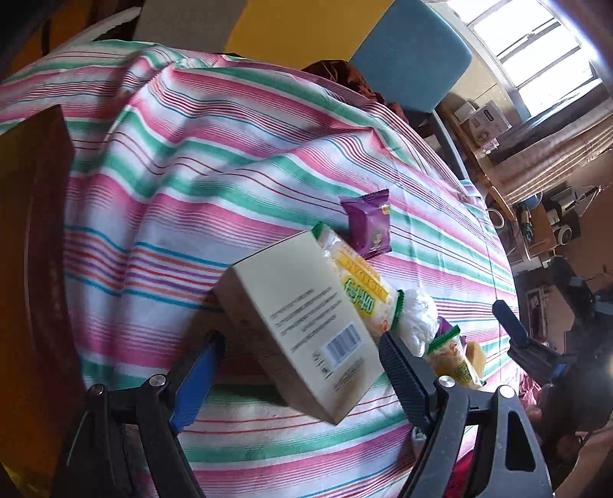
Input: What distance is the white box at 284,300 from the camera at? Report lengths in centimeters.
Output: 11 cm
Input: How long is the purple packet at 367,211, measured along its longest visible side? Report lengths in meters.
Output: 0.06 m
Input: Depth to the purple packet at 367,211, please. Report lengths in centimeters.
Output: 19 cm
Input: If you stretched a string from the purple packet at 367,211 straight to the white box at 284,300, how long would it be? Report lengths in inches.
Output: 5 in
